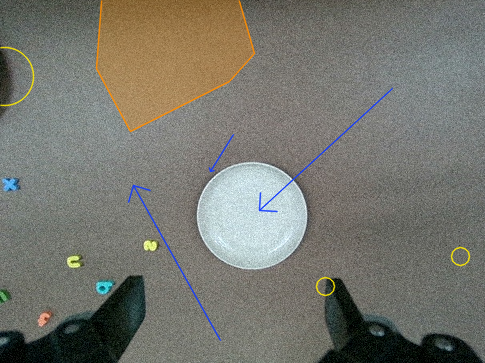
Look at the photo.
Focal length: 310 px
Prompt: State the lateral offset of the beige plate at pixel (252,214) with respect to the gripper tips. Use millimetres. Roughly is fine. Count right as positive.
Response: +4

